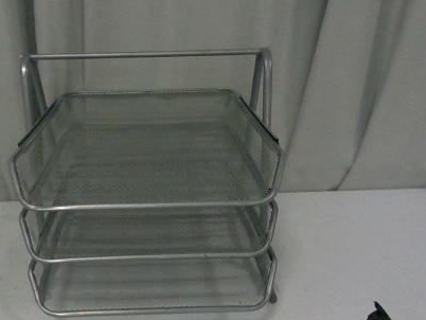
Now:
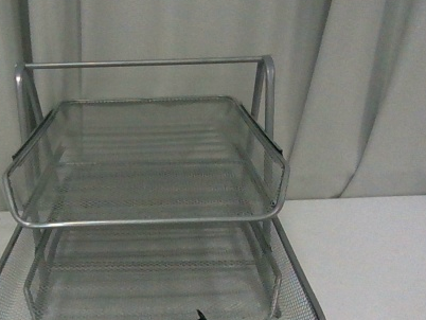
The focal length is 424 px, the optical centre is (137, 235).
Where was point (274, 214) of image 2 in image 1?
[270, 199]
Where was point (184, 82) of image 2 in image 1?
[185, 74]
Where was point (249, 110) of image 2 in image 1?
[248, 102]
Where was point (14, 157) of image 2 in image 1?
[19, 144]
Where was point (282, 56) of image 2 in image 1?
[280, 50]
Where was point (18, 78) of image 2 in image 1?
[23, 69]
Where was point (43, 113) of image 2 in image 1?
[47, 104]
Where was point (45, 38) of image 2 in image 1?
[49, 31]
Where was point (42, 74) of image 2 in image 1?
[47, 66]
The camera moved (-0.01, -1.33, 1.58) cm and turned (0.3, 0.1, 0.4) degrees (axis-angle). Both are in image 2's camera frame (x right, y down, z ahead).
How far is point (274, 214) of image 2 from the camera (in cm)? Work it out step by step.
Match in image 1: (270, 199)
Lens distortion: small
Without the rotation = (270, 199) rotated by (-0.3, -0.1, -0.4) degrees = (269, 200)
Shift in y = 200 − 214 = -14 px
Pixels from centre = 200 − 235 = -35 px
Depth = (focal length × move down − pixels from centre × move ahead) ÷ shift = (424 × (-1.33) − (-35) × 1.58) ÷ (-14) = (-563.92 − (-55.3)) ÷ (-14) = -508.62 ÷ (-14) = 36.3 cm
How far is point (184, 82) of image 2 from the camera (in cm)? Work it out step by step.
Match in image 1: (185, 74)
Lens distortion: small
Without the rotation = (185, 74) rotated by (-0.3, -0.1, -0.4) degrees = (183, 76)
Shift in y = 76 − 82 = -6 px, too small to triangulate
Depth by eye ≈ 61.3 cm
